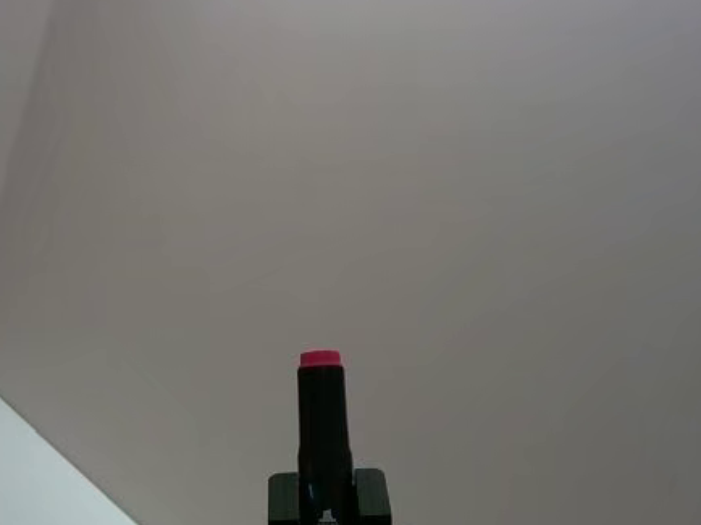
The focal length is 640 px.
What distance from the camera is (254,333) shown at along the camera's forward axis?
1.796ft

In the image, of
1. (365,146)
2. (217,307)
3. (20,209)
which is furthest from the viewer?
(20,209)

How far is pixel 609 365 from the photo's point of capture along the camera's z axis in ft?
1.260

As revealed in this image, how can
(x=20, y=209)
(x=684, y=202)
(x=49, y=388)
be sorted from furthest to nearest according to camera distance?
1. (x=20, y=209)
2. (x=49, y=388)
3. (x=684, y=202)

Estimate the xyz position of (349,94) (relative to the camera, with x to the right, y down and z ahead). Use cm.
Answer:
(-0.1, -13.5, 52.2)

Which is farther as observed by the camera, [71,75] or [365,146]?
[71,75]

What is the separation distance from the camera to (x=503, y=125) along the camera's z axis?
0.445 metres

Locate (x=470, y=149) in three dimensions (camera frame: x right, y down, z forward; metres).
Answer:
(0.083, -0.078, 0.456)

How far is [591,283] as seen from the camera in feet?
1.303

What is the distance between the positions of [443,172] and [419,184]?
20 mm

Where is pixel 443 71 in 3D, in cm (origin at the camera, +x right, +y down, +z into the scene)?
(6.7, -13.8, 47.7)

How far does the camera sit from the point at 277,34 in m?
0.575

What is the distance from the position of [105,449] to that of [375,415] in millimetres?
333

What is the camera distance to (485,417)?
422mm

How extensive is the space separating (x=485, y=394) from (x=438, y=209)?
135mm

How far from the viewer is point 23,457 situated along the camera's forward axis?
0.621m

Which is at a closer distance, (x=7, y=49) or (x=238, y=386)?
(x=238, y=386)

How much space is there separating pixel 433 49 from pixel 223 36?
0.760 feet

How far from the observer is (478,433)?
0.423 meters

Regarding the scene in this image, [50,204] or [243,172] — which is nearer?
[243,172]

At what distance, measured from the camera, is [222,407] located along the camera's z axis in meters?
0.557

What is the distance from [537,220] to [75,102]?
58.3cm

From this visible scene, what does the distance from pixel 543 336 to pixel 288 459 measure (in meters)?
0.230
